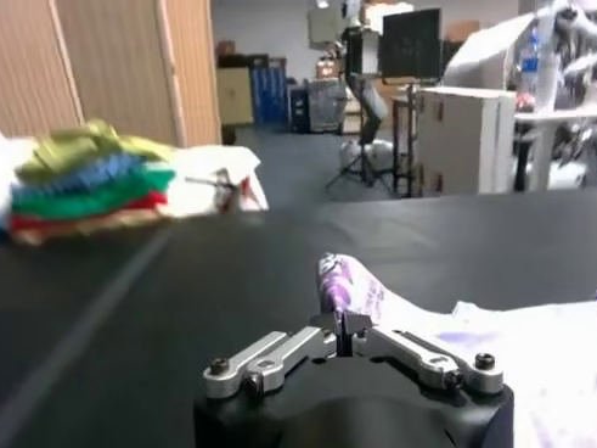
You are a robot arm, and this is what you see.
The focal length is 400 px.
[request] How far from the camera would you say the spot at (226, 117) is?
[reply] 790cm.
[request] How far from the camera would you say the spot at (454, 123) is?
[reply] 147cm.
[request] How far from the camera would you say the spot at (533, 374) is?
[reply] 25cm.
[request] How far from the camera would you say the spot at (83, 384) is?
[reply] 31cm.
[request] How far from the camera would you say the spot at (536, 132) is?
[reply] 141cm.
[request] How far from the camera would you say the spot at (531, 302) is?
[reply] 35cm.
